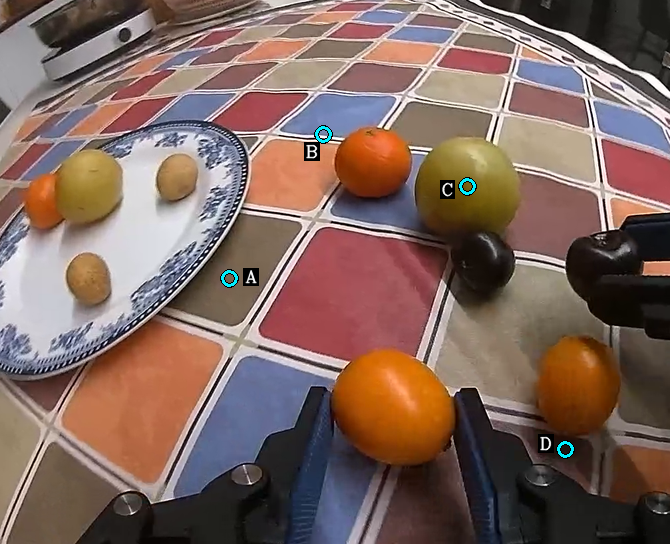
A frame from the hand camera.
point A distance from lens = 19.3 centimetres.
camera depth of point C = 16.1 centimetres.
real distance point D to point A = 16.2 centimetres.
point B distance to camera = 26.9 centimetres.
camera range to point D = 11.7 centimetres.
